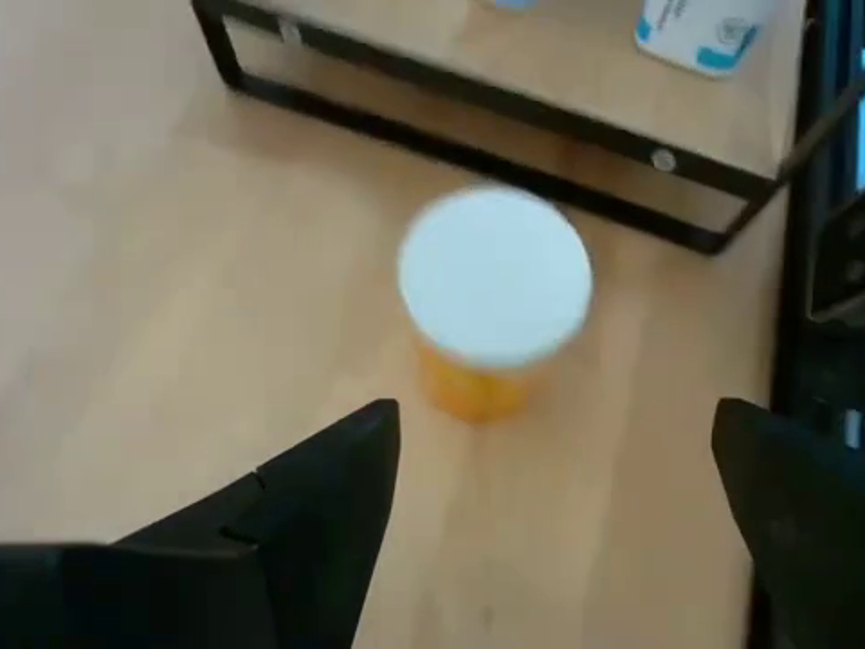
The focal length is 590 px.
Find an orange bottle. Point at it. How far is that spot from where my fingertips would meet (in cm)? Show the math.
Where the fingertips would meet: pixel (554, 432), depth ≈ 11.0 cm
Orange bottle: pixel (494, 309), depth ≈ 13.2 cm
Forward = object depth − fingertip depth = 13.2 − 11.0 = 2.2 cm
Right of the fingertips ≈ -1.1 cm
Down from the fingertips ≈ -2.4 cm
Total distance = √(forward² + right² + down²) = √(2.2² + (-1.1)² + (-2.4)²) = 3.4 cm
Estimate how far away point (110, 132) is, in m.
0.22
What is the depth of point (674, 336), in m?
0.21
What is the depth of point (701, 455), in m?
0.19
